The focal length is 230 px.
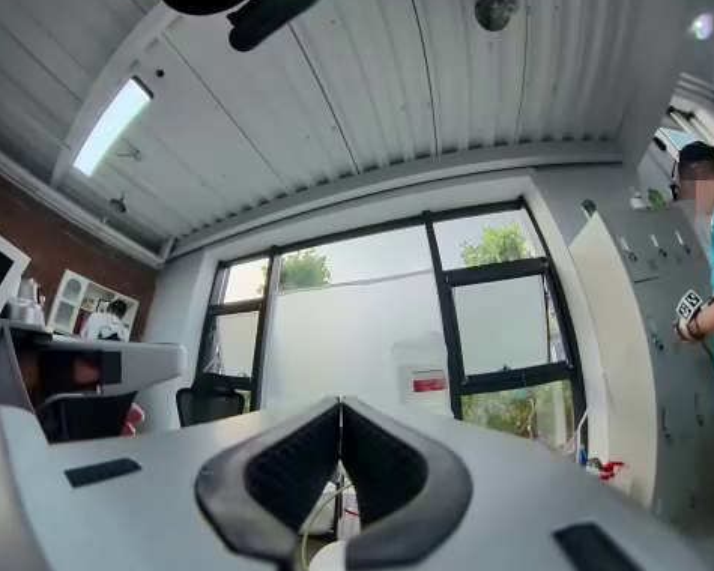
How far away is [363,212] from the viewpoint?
2.022 m

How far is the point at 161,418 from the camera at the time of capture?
6.012 ft

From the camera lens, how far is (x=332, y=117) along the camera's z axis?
145.9 centimetres

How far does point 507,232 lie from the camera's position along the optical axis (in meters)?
1.769

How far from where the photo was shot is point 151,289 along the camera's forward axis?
2.625 metres

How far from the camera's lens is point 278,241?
7.903 feet

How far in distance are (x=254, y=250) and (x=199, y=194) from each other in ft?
2.951

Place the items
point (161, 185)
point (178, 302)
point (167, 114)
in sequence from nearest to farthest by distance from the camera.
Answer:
point (167, 114) < point (161, 185) < point (178, 302)

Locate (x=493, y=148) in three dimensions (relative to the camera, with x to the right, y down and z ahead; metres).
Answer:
(1.178, -1.161, 1.617)

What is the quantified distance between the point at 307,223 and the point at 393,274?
0.967m

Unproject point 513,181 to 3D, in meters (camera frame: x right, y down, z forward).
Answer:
(1.308, -0.861, 1.605)

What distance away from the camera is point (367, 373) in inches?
67.91

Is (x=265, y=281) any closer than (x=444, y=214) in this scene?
No

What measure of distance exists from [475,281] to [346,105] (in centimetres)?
162.0

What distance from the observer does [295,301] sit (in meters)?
2.208

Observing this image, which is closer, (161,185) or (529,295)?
(529,295)

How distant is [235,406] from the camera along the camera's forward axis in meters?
1.494

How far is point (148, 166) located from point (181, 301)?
160.4 cm

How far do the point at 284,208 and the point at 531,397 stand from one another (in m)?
2.622

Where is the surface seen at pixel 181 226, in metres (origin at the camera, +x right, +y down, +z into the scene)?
(-2.284, -0.790, 2.418)

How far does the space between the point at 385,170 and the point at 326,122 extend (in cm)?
64.5

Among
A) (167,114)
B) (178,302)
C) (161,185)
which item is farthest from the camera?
(178,302)

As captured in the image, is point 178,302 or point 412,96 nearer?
point 412,96
